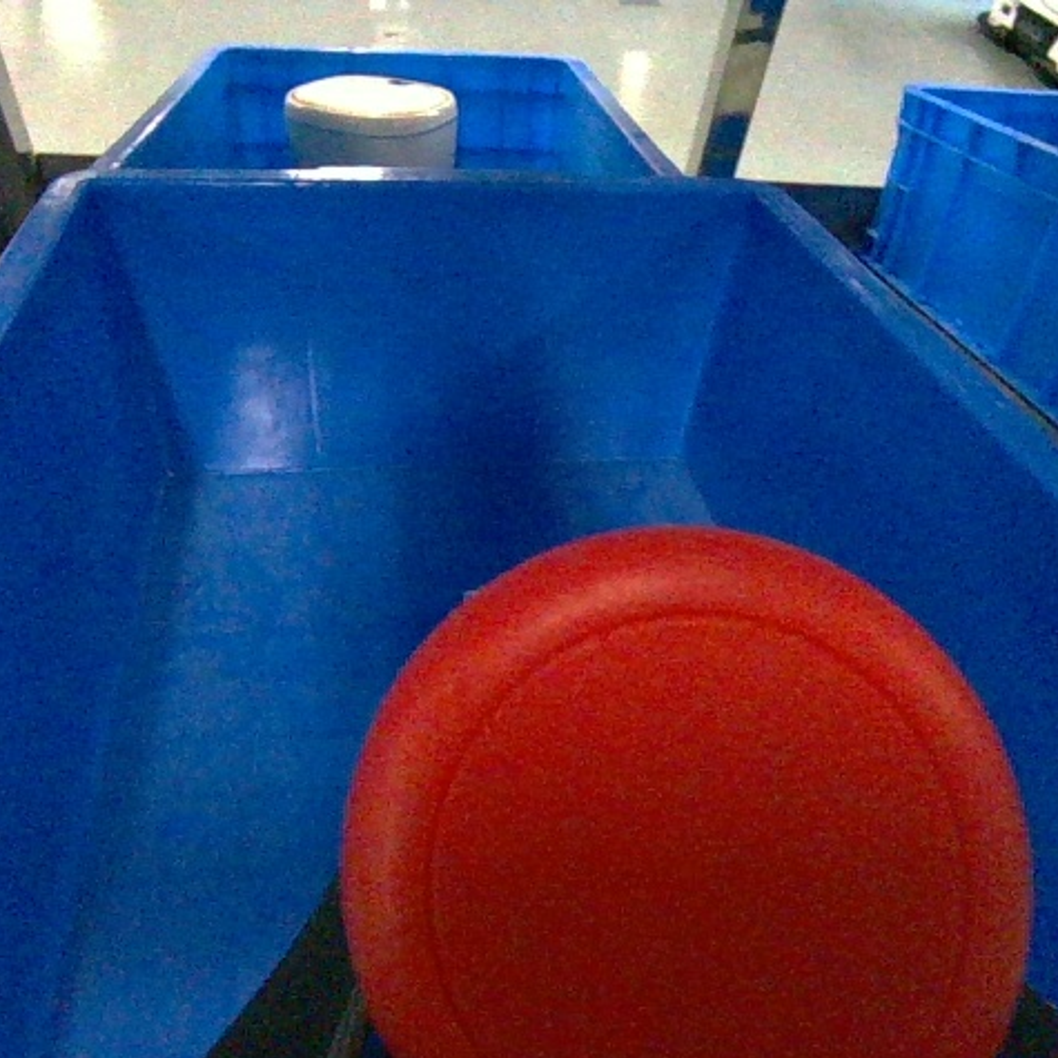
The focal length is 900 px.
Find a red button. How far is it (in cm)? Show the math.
Location: (689, 814)
Endpoints: (348, 797), (1019, 797)
Apparent size = 1019 - 348 = 671 px
True size ~ 4.8 cm
Distance from the camera = focal length * true size / apparent size = 900 * 4.8 / 671 = 6.4 cm
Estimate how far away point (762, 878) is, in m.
0.061
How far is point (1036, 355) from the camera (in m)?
0.667
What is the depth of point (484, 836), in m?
0.061
